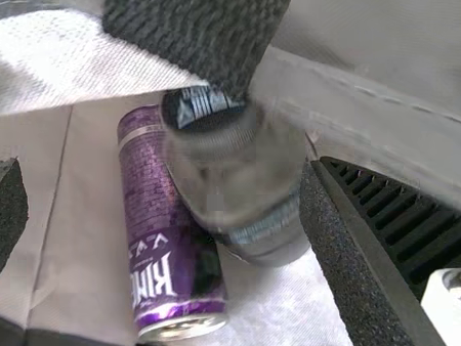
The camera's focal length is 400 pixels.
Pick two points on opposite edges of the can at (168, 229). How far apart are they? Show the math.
Actual size ≈ 15.9 cm
Edge pixels: (151, 105), (184, 337)
Size in the image = √((184 − 151)² + (337 − 105)²) = 234 px
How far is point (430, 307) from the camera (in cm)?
6.2
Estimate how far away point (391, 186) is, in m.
0.096
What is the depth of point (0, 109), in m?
0.108
